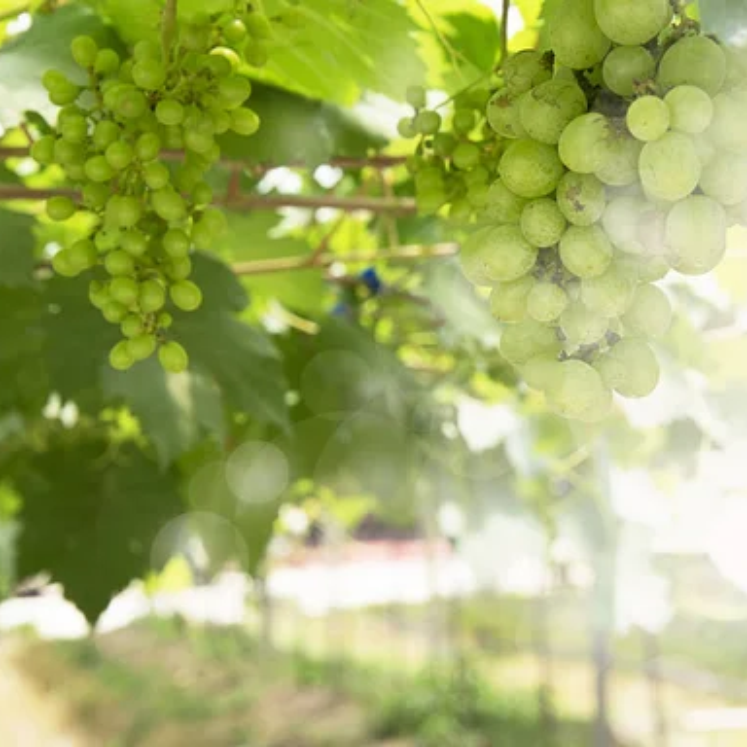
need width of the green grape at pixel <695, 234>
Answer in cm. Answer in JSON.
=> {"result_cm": 1.9}
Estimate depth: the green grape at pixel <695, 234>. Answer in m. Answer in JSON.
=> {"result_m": 0.533}
